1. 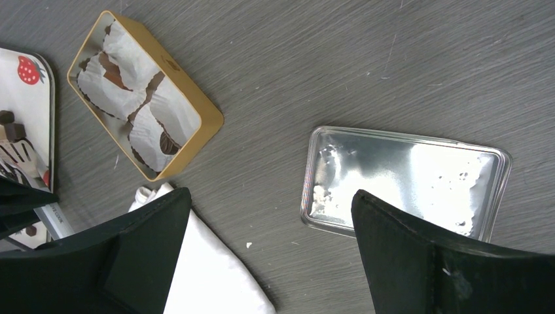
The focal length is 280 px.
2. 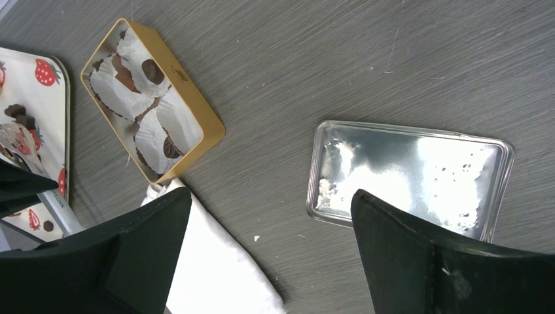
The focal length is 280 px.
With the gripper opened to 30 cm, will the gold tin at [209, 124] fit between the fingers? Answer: Yes.
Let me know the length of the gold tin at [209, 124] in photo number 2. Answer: close to 20.4 cm
